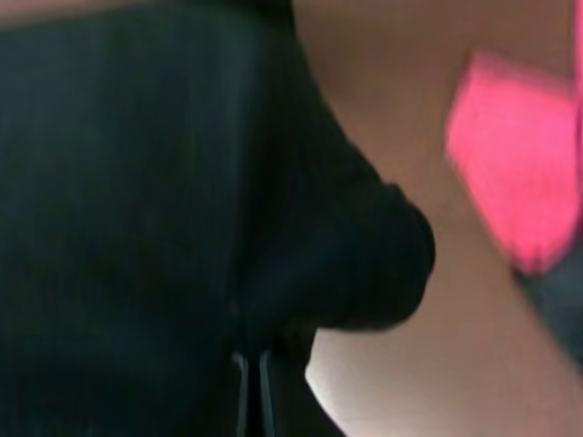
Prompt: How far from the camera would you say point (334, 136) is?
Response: about 27.0 centimeters

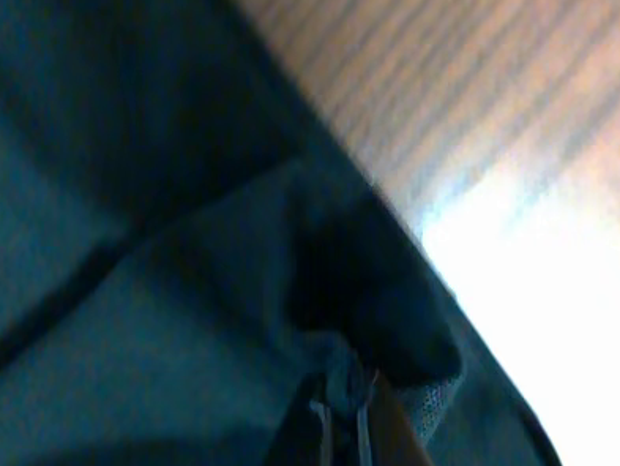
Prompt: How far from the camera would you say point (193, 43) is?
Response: about 11.8 centimeters

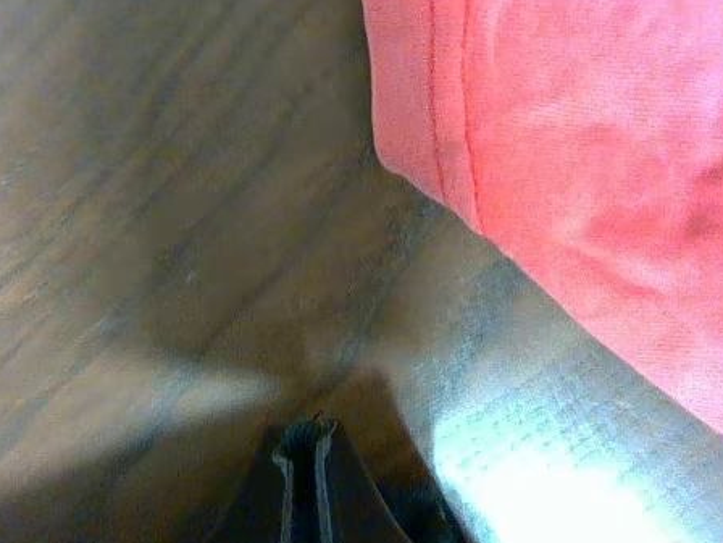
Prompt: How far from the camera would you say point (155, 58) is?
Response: about 10.3 centimeters

